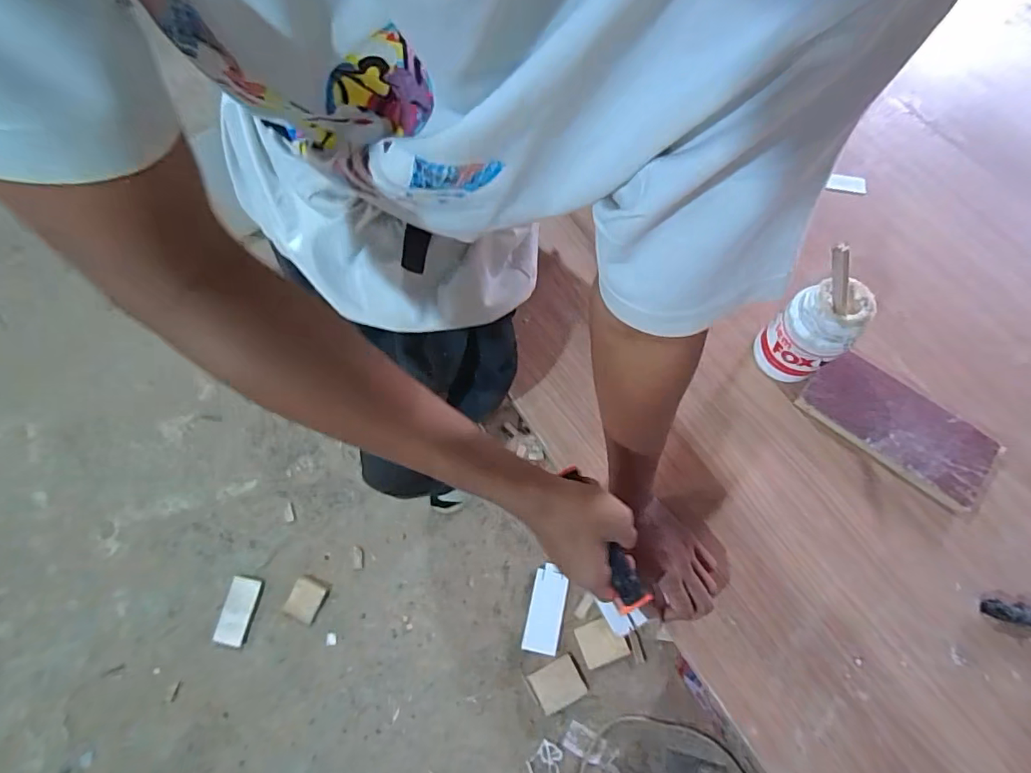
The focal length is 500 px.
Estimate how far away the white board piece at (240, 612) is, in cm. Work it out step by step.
Edge pixels: (249, 577), (225, 646)
Actual size ≈ 18.1 cm
Size in the image = sqrt((249 - 225)^2 + (646 - 577)^2) = 73 px
Distance from the camera = focal length * actual size / size in the image = 500 * 18.1 / 73 = 124.0 cm
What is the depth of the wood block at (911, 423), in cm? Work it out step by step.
Edge pixels: (813, 375), (985, 491)
Actual size ≈ 25.1 cm
Size in the image = sqrt((985 - 813)^2 + (491 - 375)^2) = 207 px
Distance from the camera = focal length * actual size / size in the image = 500 * 25.1 / 207 = 60.6 cm
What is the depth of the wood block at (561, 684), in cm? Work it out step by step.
Edge pixels: (535, 697), (580, 673)
Actual size ≈ 12.0 cm
Size in the image = sqrt((580 - 535)^2 + (697 - 673)^2) = 51 px
Distance from the camera = focal length * actual size / size in the image = 500 * 12.0 / 51 = 117.6 cm
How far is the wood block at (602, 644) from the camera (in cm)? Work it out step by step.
Edge pixels: (582, 658), (626, 641)
Actual size ≈ 11.3 cm
Size in the image = sqrt((626 - 582)^2 + (658 - 641)^2) = 47 px
Distance from the camera = focal length * actual size / size in the image = 500 * 11.3 / 47 = 120.2 cm
